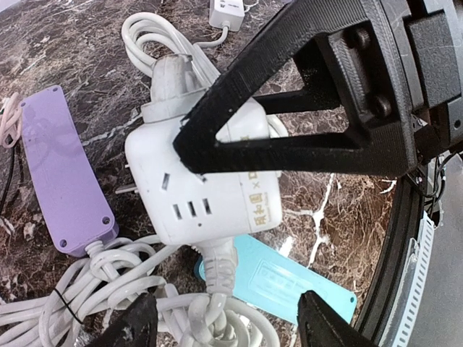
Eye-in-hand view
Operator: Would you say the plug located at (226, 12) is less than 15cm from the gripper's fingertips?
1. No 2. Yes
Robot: 1
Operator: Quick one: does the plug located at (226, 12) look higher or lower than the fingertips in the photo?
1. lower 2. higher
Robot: 2
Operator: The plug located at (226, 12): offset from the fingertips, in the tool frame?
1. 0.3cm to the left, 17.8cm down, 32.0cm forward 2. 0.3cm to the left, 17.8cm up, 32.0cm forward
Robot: 2
